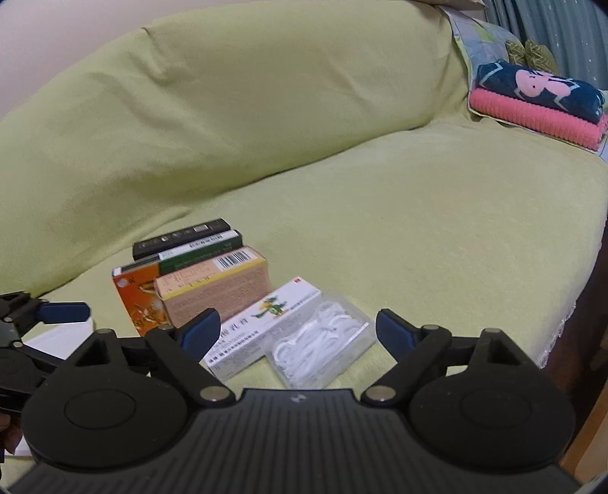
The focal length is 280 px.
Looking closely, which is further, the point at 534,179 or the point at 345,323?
the point at 534,179

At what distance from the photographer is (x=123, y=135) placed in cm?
46.9

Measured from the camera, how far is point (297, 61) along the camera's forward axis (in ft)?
1.792

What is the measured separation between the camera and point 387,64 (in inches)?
24.79

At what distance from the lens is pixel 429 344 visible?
79 millimetres

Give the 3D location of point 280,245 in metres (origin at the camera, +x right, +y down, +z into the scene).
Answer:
(-0.025, 0.000, 0.397)

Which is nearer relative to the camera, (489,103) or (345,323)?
(345,323)

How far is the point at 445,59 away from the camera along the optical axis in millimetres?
702

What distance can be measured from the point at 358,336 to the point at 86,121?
2.035ft

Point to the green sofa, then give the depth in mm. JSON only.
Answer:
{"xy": [418, 212], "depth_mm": 367}

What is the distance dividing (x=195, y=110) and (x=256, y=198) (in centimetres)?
23.4

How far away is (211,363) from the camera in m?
0.215

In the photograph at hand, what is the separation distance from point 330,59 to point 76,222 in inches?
26.52

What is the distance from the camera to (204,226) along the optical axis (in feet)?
1.132

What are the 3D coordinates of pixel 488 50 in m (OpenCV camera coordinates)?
(0.740, -0.758, 0.723)

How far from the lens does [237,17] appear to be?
1.531ft

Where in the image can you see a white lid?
(57,338)

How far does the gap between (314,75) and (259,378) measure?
2.023 feet

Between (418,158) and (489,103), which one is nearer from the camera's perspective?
(418,158)
